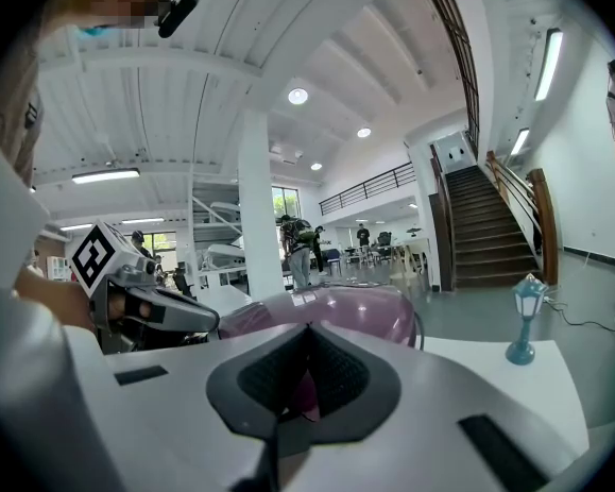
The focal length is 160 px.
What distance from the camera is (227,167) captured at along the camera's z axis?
239.5 centimetres

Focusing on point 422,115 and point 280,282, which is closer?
point 280,282

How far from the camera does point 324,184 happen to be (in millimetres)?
8426

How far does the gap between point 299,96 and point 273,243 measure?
4.616 m

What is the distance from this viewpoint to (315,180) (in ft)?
27.684

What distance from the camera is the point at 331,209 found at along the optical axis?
812.8 cm

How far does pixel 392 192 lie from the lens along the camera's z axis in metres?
5.855

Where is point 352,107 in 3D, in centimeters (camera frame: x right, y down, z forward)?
(171.5, -540.6, 499.6)

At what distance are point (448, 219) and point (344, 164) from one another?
6.026m

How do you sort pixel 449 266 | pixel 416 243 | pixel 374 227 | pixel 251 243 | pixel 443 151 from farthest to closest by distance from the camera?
pixel 374 227 > pixel 443 151 > pixel 416 243 > pixel 449 266 > pixel 251 243

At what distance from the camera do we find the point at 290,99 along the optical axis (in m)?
3.600

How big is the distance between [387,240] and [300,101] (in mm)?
5316

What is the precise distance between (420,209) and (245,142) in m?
5.983

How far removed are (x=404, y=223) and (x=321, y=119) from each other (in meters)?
5.902

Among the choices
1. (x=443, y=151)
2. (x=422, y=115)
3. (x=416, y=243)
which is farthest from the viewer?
(x=443, y=151)

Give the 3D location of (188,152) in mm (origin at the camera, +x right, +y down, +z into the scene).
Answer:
(-1942, -1513, 2054)

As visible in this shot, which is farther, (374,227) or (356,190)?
(374,227)

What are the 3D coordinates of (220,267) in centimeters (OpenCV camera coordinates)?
(-80.1, 19.6, 137.5)

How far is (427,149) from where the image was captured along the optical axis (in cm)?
448.6

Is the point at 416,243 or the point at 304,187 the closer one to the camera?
the point at 416,243

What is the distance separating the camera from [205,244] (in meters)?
2.284

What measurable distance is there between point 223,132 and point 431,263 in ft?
11.322

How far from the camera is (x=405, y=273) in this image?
6.784ft
